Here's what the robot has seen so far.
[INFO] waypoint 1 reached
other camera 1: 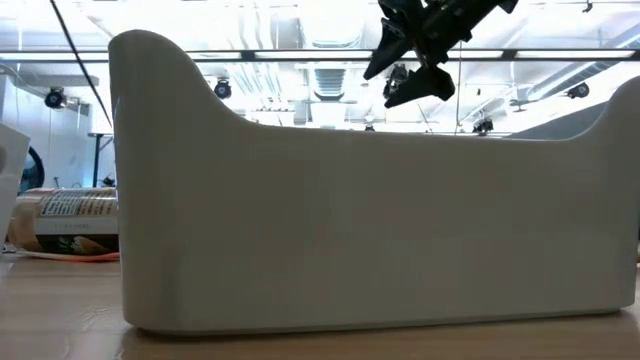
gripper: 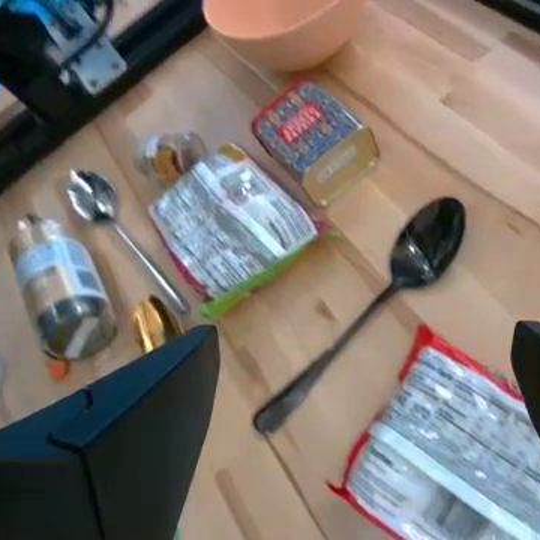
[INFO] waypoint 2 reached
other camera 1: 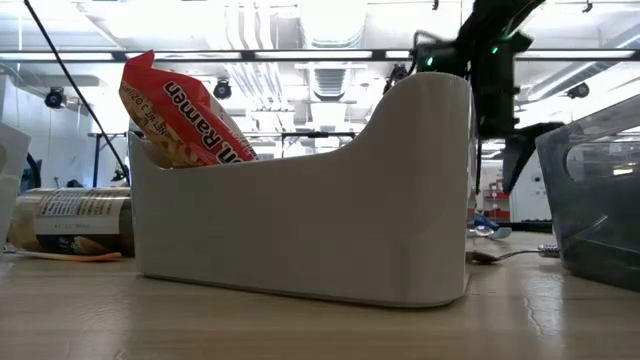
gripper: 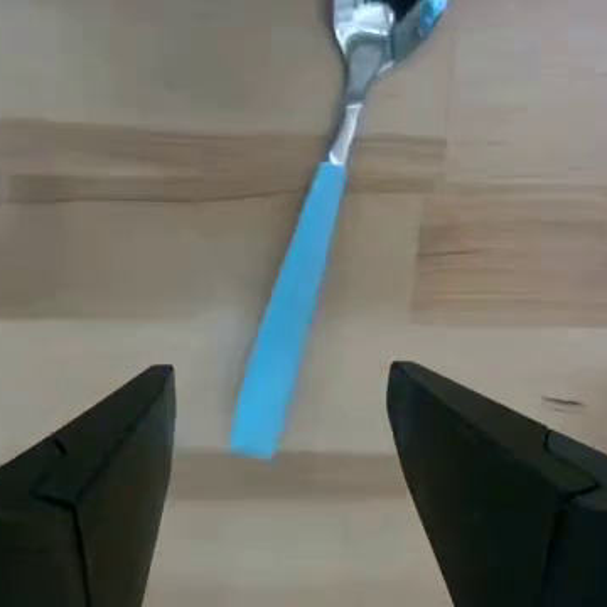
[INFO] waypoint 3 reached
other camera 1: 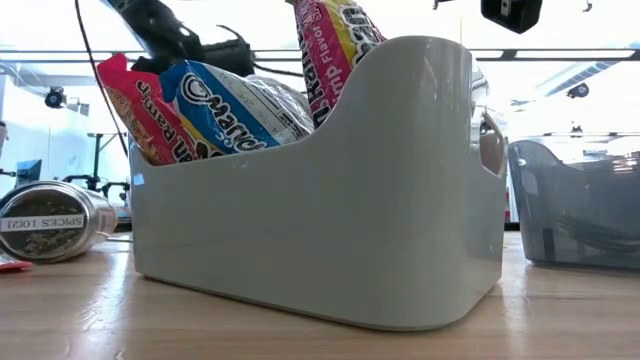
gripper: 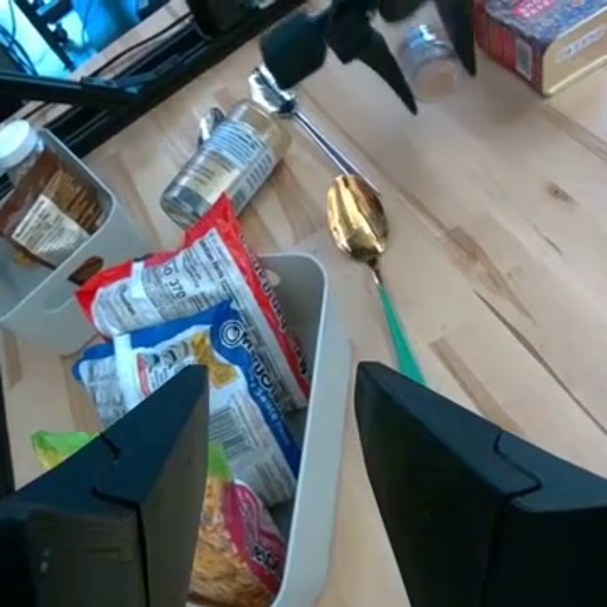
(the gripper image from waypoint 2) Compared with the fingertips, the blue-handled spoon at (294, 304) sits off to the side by 5 millimeters right.
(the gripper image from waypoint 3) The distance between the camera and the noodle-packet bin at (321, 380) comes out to 288 millimeters.
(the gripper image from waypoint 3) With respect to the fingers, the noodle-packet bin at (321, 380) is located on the right.
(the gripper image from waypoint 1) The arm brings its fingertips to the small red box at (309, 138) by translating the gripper 26 millimeters left, 17 millimeters up and 278 millimeters forward.
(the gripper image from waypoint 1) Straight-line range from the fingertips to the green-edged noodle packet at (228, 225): 276 millimeters.
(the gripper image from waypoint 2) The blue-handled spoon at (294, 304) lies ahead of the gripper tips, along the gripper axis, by 55 millimeters.
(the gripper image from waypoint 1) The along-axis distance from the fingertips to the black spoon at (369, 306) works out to 213 millimeters.
